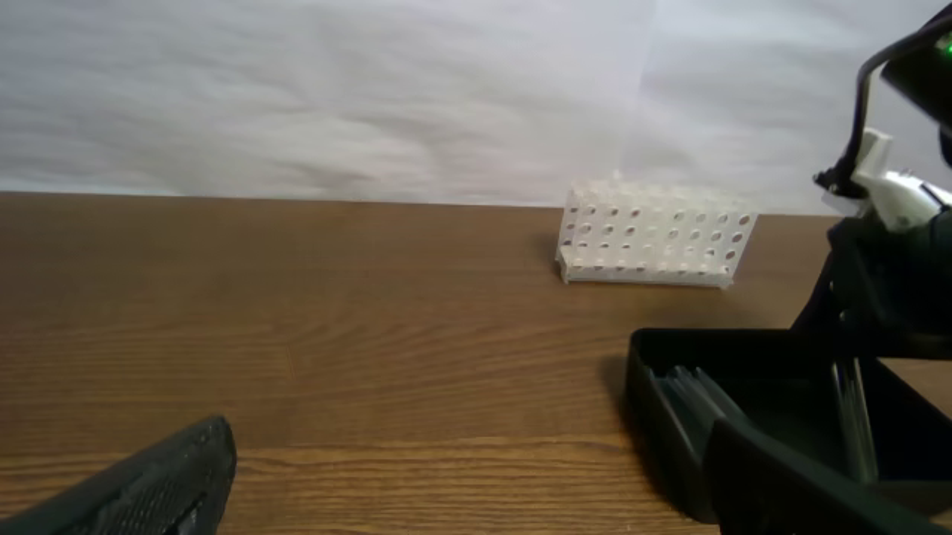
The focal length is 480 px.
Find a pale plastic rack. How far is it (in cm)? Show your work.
Position in the image: (649, 235)
Edge pixels: (560, 229), (749, 237)
Size in the image = √((749 - 560)² + (237 - 229)²) = 189 px
Real size ≈ 19.1 cm
Distance = focal length × real size / size in the image = 480 × 19.1 / 189 = 48.5 cm
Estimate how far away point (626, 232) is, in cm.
47.3
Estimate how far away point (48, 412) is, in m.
0.302
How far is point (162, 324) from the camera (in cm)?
38.3
